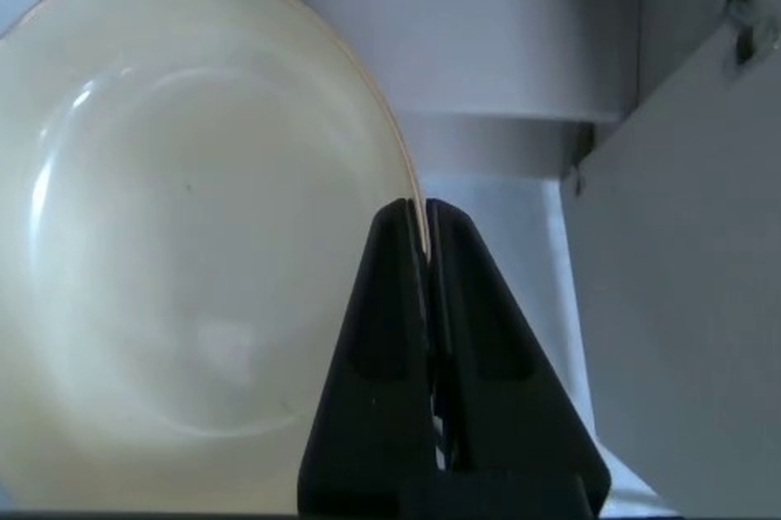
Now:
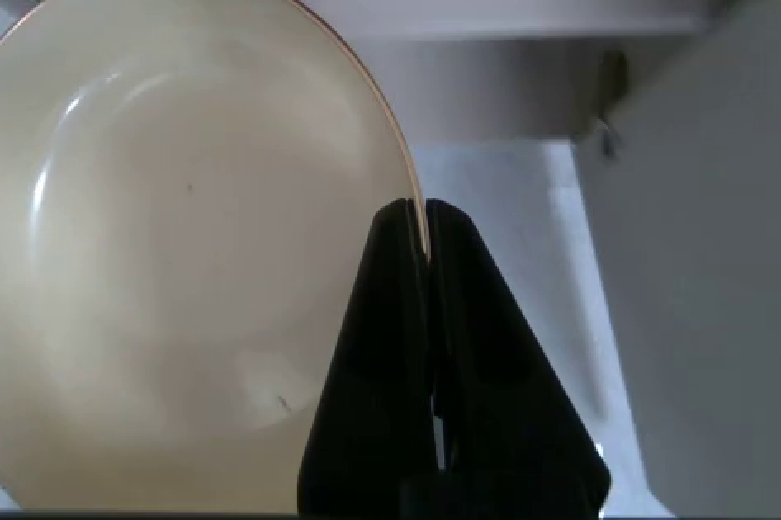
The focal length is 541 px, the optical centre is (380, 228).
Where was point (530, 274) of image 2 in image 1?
[523, 282]
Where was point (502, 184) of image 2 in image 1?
[506, 210]
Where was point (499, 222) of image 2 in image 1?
[501, 239]
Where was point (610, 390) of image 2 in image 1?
[580, 378]
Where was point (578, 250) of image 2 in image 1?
[562, 265]
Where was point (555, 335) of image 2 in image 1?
[539, 331]
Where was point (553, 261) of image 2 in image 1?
[542, 273]
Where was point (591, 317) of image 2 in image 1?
[569, 319]
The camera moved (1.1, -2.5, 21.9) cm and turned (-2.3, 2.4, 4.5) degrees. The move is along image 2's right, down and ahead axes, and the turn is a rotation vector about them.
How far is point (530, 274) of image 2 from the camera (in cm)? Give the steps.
In image 1: (523, 282)
Lens distortion: small
Without the rotation = (523, 282) rotated by (2.3, -2.4, -4.5) degrees = (502, 249)
Shift in x = 502 − 530 = -28 px
Pixels from centre = 502 − 380 = 122 px
Depth = (focal length × move right − pixels from centre × move ahead) / shift = (541 × 1.1 − 122 × 21.9) / (-28) = (595.1 − 2671.8) / (-28) = -2076.7 / (-28) = 74.2 cm
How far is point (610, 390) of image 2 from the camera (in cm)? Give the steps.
In image 1: (580, 378)
Lens distortion: small
Without the rotation = (580, 378) rotated by (2.3, -2.4, -4.5) degrees = (563, 338)
Shift in y = 338 − 390 = -52 px
Pixels from centre = 338 − 228 = 110 px
Depth = (focal length × move down − pixels from centre × move ahead) / shift = (541 × (-2.5) − 110 × 21.9) / (-52) = (-1352.5 − 2409) / (-52) = -3761.5 / (-52) = 72.3 cm
